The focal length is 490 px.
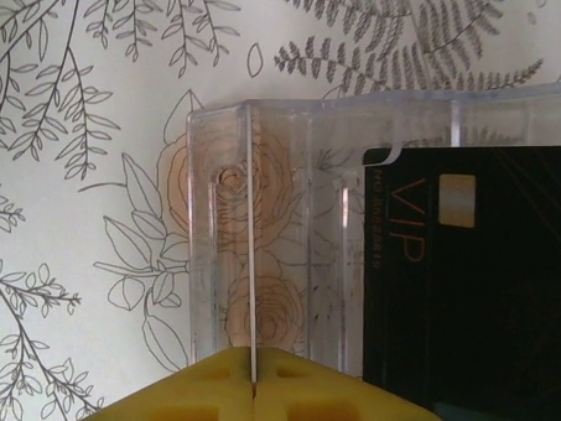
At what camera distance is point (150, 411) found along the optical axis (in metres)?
0.07

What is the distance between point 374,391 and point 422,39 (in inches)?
4.70

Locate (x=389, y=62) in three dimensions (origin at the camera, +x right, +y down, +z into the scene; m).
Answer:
(0.034, -0.046, 0.152)

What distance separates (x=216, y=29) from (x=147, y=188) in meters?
0.05

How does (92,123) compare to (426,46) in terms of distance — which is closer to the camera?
(92,123)

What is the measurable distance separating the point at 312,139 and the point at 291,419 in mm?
91

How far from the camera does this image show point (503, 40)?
167 millimetres

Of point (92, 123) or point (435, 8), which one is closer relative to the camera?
point (92, 123)

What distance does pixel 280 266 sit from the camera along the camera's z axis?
146 millimetres

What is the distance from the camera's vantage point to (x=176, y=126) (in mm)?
130

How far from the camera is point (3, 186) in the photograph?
116 millimetres

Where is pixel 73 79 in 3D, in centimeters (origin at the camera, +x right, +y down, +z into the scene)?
(-5.3, -3.3, 11.9)

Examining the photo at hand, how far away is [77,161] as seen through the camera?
0.12 m

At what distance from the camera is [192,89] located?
5.13 inches

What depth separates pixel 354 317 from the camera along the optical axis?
152 millimetres

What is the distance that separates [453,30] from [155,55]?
0.10m
